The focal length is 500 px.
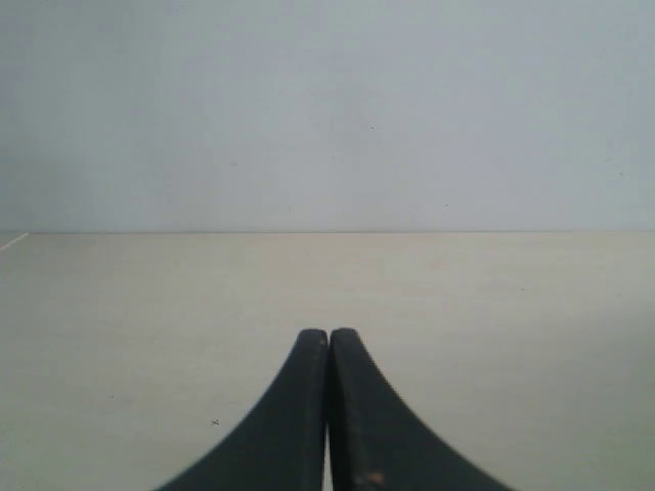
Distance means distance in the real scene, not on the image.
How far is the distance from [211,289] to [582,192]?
51.6cm

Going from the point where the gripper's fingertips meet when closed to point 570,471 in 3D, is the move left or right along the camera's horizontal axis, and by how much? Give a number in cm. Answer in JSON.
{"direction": "right", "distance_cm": 18.1}

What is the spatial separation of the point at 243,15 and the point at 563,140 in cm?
44.6

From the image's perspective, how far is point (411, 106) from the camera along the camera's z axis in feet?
2.205

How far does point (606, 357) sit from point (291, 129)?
0.491 metres

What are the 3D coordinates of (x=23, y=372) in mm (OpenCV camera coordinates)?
(-362, 176, 609)

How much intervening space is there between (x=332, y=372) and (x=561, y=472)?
1.209ft

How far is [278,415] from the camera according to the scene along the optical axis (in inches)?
3.13

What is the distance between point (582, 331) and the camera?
1.681 feet

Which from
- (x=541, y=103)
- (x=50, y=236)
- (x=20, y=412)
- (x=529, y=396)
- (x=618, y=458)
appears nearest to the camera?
(x=618, y=458)

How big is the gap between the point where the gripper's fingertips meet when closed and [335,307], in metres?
0.507

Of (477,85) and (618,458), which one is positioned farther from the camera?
(477,85)

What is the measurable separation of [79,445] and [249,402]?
165mm

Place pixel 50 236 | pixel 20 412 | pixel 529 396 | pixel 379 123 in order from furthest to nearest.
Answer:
pixel 50 236 > pixel 379 123 > pixel 20 412 > pixel 529 396

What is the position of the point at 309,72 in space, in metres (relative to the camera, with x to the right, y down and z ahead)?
(-0.022, -0.210, 0.692)

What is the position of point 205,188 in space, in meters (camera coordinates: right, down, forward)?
(-0.203, -0.062, 0.851)

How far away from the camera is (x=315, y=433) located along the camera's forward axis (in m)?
0.077

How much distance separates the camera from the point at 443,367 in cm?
49.8

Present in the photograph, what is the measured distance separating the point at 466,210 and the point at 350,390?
0.667 m

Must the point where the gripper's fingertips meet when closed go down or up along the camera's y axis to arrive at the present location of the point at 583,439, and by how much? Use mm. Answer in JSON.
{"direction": "down", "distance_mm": 135}

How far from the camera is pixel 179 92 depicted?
0.771m

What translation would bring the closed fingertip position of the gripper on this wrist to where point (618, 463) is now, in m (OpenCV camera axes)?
(0.217, 0.144, 0.259)

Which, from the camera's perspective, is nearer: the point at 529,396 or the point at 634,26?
the point at 529,396

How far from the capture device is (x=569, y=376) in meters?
0.462

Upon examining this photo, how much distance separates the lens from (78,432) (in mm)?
504

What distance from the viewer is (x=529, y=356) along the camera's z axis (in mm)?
494

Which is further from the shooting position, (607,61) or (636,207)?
(636,207)
